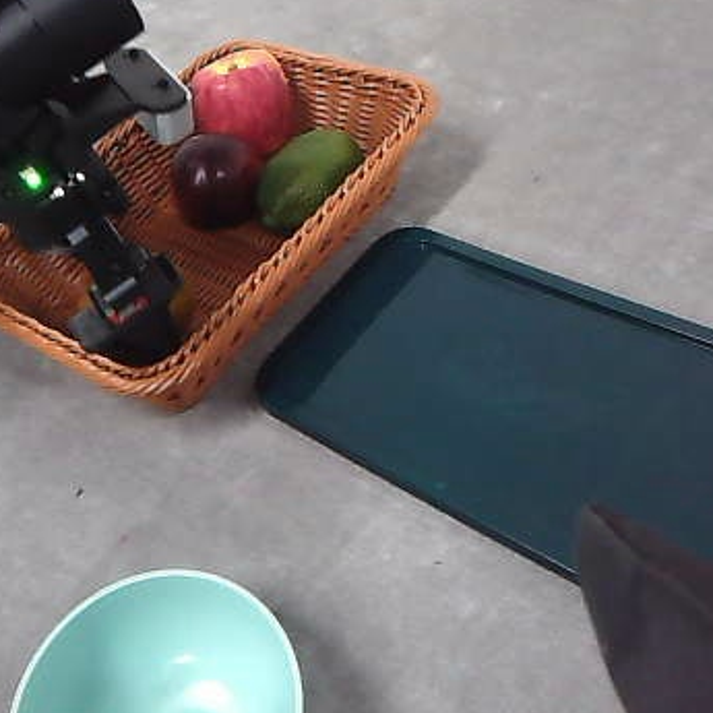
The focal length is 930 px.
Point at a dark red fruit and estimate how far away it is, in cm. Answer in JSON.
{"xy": [218, 176], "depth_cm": 58.1}
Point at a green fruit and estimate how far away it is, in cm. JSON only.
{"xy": [304, 172], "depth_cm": 56.5}
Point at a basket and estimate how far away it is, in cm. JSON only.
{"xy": [195, 240], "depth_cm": 62.1}
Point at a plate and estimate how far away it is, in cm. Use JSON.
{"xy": [548, 399], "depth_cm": 48.5}
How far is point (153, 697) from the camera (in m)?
0.416
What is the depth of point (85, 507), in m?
0.507
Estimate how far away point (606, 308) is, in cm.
51.5
